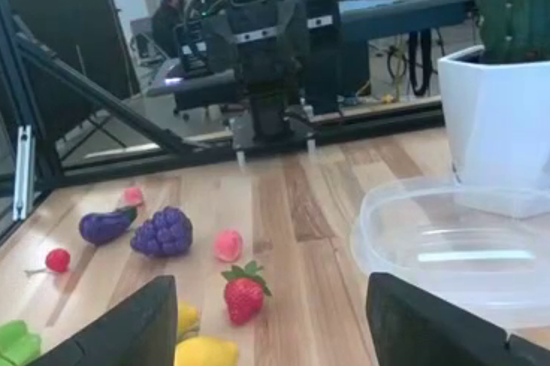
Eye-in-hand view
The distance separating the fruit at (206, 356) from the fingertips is 0.205 m.
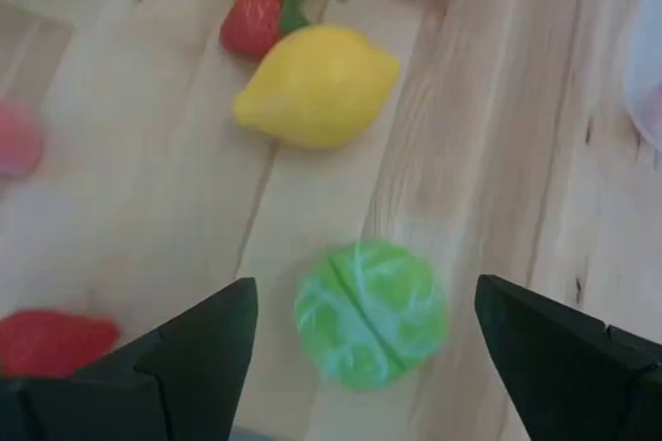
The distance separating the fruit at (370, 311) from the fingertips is 0.017 m.
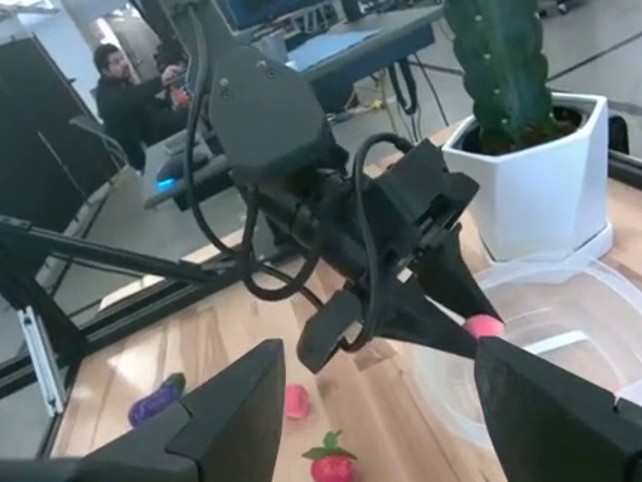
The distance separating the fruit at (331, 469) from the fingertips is 0.283 m.
